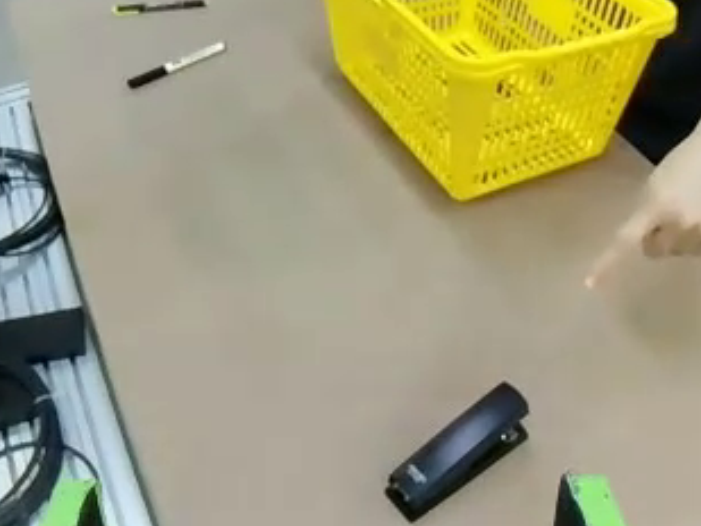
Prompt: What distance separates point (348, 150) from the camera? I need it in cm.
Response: 86.6 centimeters.

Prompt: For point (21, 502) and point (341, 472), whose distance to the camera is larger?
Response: Point (21, 502).

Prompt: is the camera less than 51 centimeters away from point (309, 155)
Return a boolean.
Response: False

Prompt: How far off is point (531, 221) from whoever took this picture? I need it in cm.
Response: 79.1 centimeters.

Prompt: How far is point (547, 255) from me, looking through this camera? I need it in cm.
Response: 76.0 centimeters.

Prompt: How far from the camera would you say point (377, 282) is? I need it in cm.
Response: 73.6 centimeters.

